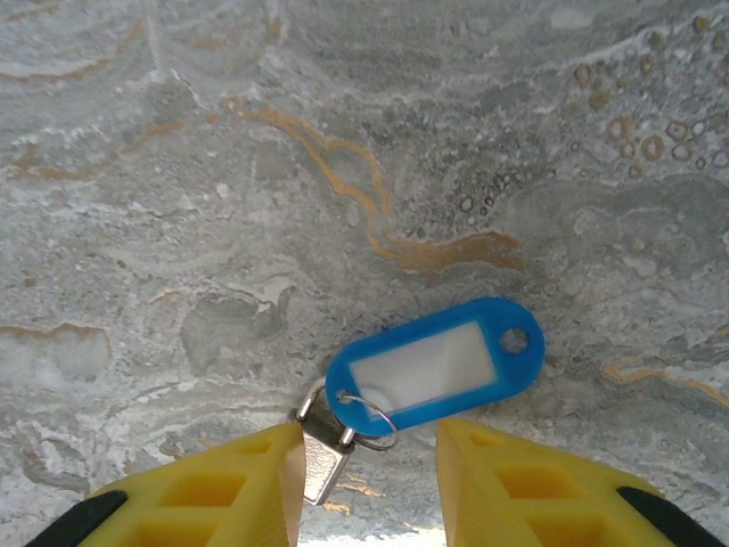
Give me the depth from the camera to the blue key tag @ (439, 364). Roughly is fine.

10 cm.

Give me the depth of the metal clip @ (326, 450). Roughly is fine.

11 cm.

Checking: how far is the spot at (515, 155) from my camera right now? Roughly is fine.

9 cm.

